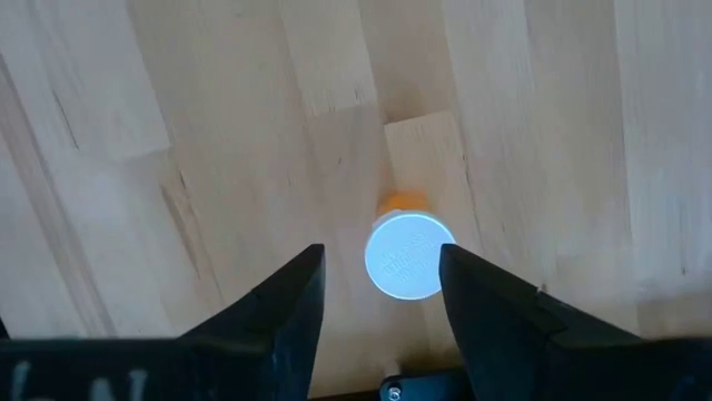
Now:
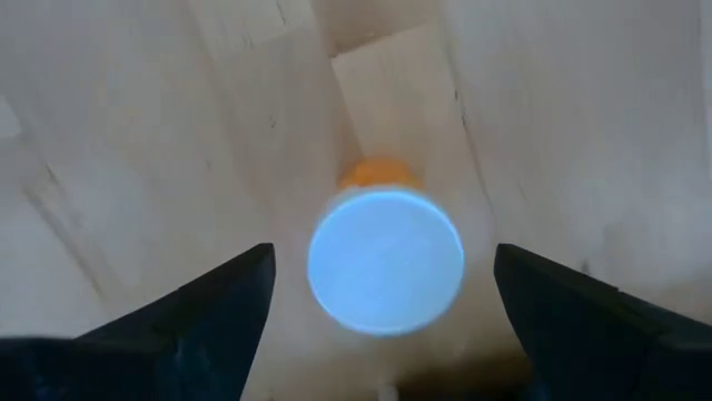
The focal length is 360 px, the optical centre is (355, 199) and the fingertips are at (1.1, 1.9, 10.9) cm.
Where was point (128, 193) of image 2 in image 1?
[234, 201]
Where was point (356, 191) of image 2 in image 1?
[397, 212]
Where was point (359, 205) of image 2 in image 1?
[399, 221]
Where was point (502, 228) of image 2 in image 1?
[488, 250]
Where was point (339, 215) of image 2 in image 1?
[386, 227]
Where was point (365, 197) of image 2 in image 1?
[401, 216]
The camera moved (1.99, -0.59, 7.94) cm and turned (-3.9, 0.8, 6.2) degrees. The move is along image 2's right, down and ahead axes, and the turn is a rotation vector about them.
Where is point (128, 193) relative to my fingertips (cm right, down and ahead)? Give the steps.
Match in image 1: (234, 201)
Lens distortion: small
Corrected for the turn = (234, 201) rotated by (3.9, -0.8, -6.2) degrees = (228, 190)
Shift in x = 228 − 128 = 100 px
Pixels from centre = 228 − 355 = -127 px
Depth = (focal length × move right − pixels from centre × move ahead) ÷ shift = (360 × 1.99 − (-127) × 7.94) ÷ 100 = (716.4 − (-1008.38)) ÷ 100 = 1724.78 ÷ 100 = 17.2 cm
Right of the camera = (x − centre x) × depth ÷ focal length = (128 − 355) × 17.2 ÷ 360 = -10.8 cm
Down from the camera = (y − centre y) × depth ÷ focal length = (193 − 199) × 17.2 ÷ 360 = -0.3 cm
Offset = (right, down, depth) − fingertips = (-10.8, -0.3, 17.2) − (1.1, 1.9, 10.9) = (-11.9, -2.2, 6.3) cm
Would the fingertips close on that exact spot? no
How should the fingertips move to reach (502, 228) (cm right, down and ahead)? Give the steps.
Match in image 1: (488, 250)
Lens distortion: small
Corrected for the turn = (488, 250) rotated by (3.9, -0.8, -6.2) degrees = (485, 211)
Shift in x = 485 − 502 = -17 px
Pixels from centre = 485 − 355 = 130 px
Depth = (focal length × move right − pixels from centre × move ahead) ÷ shift = (360 × 1.99 − 130 × 7.94) ÷ (-17) = (716.4 − 1032.2) ÷ (-17) = -315.8 ÷ (-17) = 18.6 cm
Right of the camera = (x − centre x) × depth ÷ focal length = (502 − 355) × 18.6 ÷ 360 = 7.6 cm
Down from the camera = (y − centre y) × depth ÷ focal length = (228 − 199) × 18.6 ÷ 360 = 1.5 cm
Offset = (right, down, depth) − fingertips = (7.6, 1.5, 18.6) − (1.1, 1.9, 10.9) = (6.5, -0.4, 7.7) cm
Would the fingertips close on that exact spot? no
